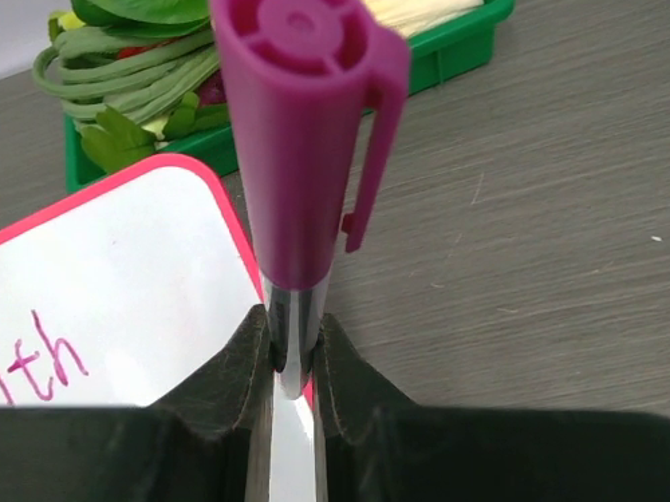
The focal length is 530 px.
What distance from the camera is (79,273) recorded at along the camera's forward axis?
229 millimetres

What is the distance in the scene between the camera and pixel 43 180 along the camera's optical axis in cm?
50.9

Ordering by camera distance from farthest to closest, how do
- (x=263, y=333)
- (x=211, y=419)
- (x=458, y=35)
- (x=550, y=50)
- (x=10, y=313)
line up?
(x=550, y=50), (x=458, y=35), (x=10, y=313), (x=263, y=333), (x=211, y=419)

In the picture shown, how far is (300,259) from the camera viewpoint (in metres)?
0.073

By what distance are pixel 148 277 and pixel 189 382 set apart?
15.1 centimetres

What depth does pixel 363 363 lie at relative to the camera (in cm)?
10.2

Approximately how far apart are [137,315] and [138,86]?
0.245 metres

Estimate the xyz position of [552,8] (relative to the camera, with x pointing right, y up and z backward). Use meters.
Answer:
(0.177, 0.198, -0.440)

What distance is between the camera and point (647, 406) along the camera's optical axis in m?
0.295

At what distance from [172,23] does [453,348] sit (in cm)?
29.5

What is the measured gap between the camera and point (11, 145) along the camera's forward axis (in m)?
0.546

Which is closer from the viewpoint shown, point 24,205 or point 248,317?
point 248,317

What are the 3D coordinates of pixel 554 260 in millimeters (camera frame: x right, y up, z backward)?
(140, -6, -345)

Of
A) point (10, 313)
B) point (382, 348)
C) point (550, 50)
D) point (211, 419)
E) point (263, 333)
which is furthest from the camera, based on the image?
point (550, 50)

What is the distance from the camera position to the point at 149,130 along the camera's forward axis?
39.1 cm

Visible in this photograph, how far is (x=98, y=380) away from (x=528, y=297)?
25.5cm

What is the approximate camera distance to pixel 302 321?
9.9 centimetres

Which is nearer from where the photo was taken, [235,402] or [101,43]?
[235,402]

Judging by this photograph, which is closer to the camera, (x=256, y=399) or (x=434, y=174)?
(x=256, y=399)

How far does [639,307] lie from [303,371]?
0.270 metres

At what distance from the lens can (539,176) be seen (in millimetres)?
375

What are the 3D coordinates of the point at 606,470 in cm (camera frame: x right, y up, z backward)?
(1.7, -1.4, -3.3)

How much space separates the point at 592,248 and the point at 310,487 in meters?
0.233
